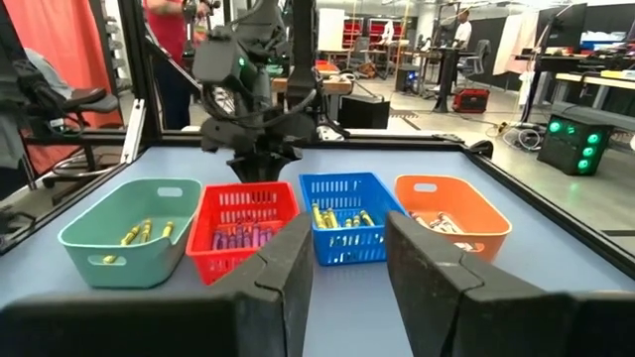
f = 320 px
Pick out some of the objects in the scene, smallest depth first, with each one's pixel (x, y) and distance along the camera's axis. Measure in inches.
teal plastic basket: [91, 241], 13.6 in
orange plastic basket: [484, 229], 15.4 in
yellow crayon: [146, 232], 15.7 in
blue plastic basket: [347, 194], 18.9 in
red curtain: [64, 32], 100.7 in
black speaker box: [355, 111], 113.1 in
black office chair: [470, 66], 162.0 in
black office chair: [357, 58], 164.1 in

